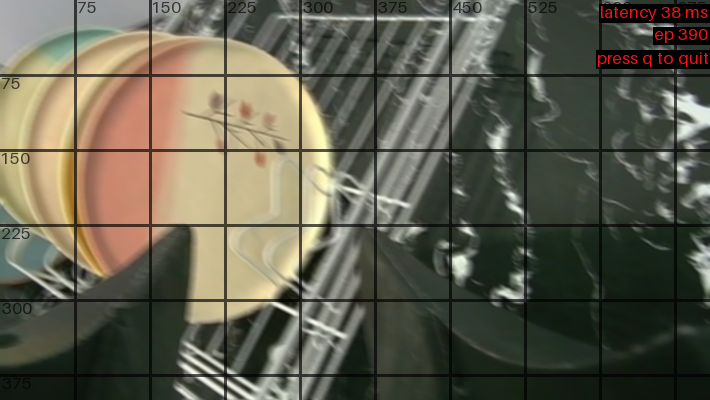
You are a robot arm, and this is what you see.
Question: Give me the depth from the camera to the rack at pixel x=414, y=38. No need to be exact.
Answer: 535mm

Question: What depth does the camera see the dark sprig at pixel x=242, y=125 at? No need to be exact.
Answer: 420mm

